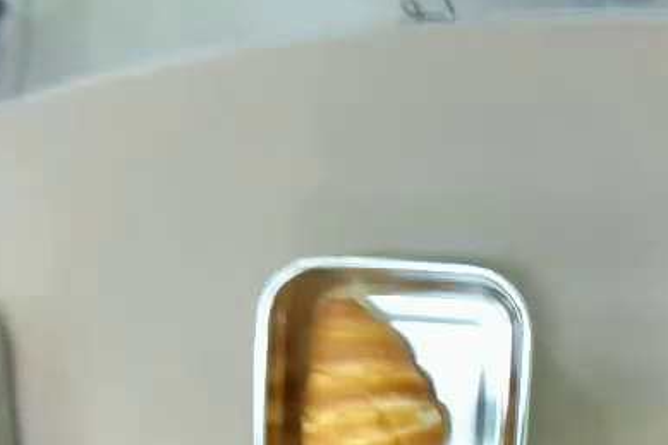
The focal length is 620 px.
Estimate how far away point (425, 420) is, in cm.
30.2
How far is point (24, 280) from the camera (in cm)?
39.6
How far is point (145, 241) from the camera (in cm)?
36.9
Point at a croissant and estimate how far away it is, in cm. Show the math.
Pixel: (368, 430)
Edges: (301, 434), (447, 434)
Apparent span = 447 - 301 = 146 px
Physical span ≈ 7.3 cm
Distance from the camera = focal length × physical span / apparent span = 620 × 7.3 / 146 = 31.0 cm
